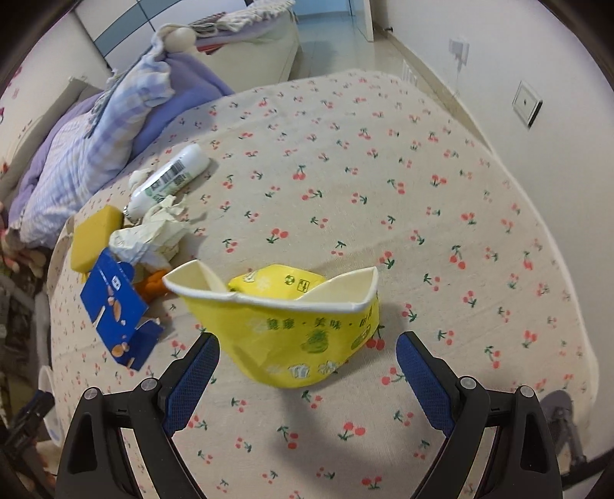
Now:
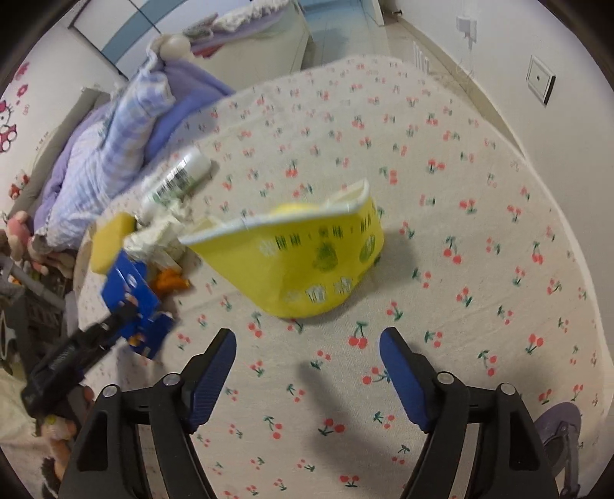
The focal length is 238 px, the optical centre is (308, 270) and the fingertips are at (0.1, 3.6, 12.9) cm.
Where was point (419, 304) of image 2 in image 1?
[431, 305]
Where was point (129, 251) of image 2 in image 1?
[117, 250]
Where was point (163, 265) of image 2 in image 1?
[155, 266]
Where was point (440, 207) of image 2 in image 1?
[444, 218]
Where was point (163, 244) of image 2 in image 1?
[158, 243]
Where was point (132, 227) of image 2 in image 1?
[119, 223]
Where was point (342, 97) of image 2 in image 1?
[346, 108]
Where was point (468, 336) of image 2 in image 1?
[474, 334]
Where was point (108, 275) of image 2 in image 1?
[88, 275]
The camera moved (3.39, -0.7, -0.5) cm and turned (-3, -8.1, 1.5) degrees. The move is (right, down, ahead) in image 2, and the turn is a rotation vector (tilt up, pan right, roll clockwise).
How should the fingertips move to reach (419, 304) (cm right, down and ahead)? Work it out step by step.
Same point in image 1: (431, 305)
Lens distortion: too large to triangulate
Estimated depth ≈ 13.9 cm
Right of the camera ≈ 7.1 cm
Down from the camera ≈ 2.2 cm
From the fingertips = (right, down, depth) − fingertips = (7.1, 2.2, 13.9) − (0.1, 3.6, 12.9) = (7.0, -1.4, 1.0) cm
Between the fingers? no
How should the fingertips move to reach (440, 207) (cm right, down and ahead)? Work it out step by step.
Same point in image 1: (444, 218)
Lens distortion: too large to triangulate
Estimated depth ≈ 15.2 cm
Right of the camera ≈ 9.7 cm
Down from the camera ≈ -4.7 cm
From the fingertips = (right, down, depth) − fingertips = (9.7, -4.7, 15.2) − (0.1, 3.6, 12.9) = (9.6, -8.3, 2.3) cm
Between the fingers? no
